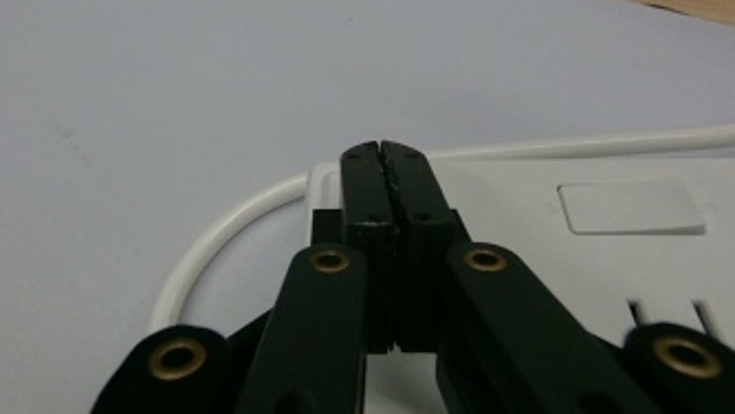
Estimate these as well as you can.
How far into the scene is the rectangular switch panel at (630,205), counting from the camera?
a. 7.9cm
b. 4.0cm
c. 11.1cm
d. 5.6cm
c
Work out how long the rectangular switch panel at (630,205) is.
3.0cm
